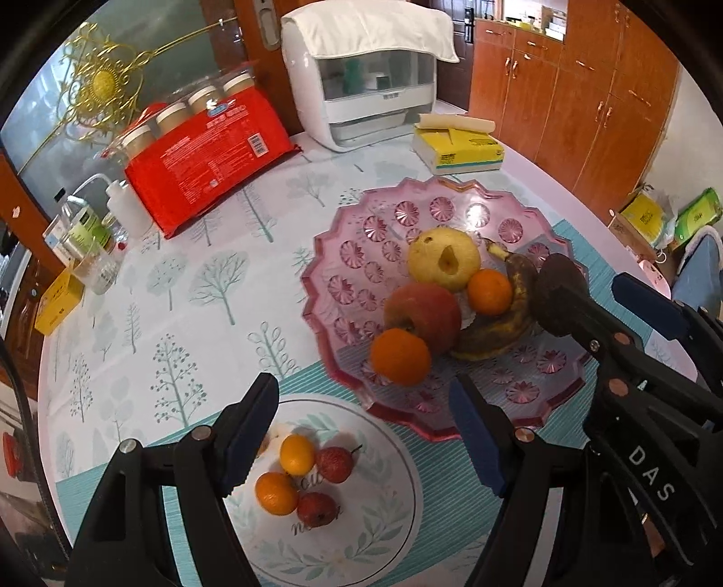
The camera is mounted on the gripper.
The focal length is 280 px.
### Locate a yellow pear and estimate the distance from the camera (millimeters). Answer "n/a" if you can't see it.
[445, 258], 251 mm

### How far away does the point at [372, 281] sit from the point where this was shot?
The distance from the camera to the point at [372, 281] is 278 mm.

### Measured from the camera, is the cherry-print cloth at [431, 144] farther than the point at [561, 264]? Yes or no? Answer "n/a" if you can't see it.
n/a

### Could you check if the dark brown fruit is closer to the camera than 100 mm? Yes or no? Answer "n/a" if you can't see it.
No

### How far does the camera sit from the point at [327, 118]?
From the lens, the point at [327, 118] is about 377 mm away.

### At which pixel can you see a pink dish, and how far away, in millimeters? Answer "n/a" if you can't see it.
[344, 253], 266 mm

